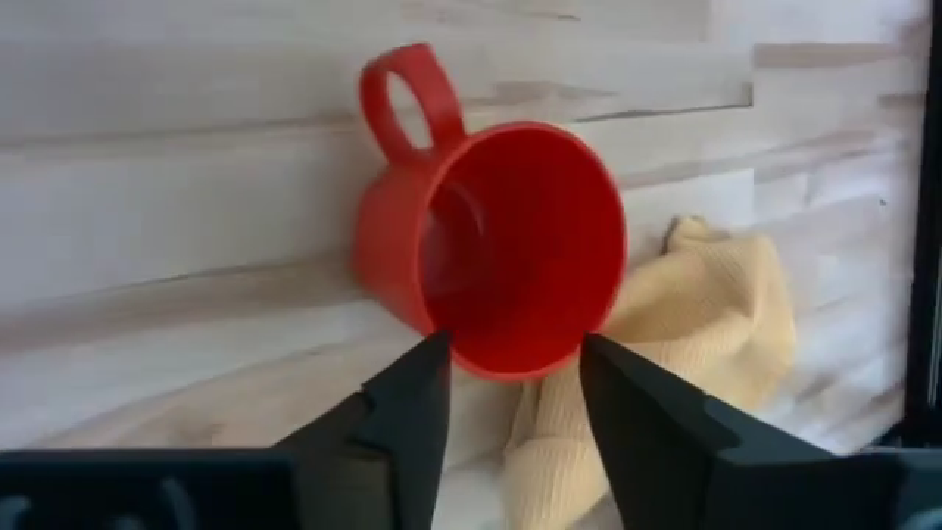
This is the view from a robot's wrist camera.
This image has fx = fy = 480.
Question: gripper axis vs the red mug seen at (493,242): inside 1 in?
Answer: Yes.

